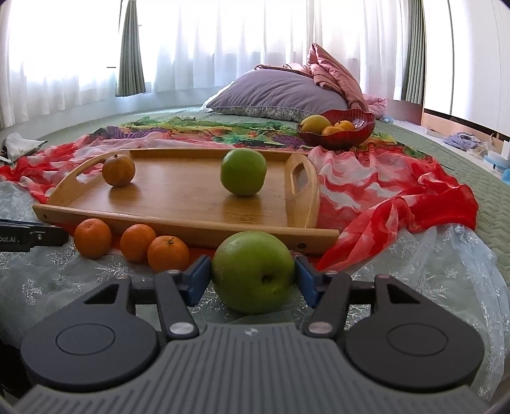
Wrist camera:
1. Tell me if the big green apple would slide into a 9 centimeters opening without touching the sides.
Yes.
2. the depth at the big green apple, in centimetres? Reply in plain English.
About 11.6 centimeters from the camera.
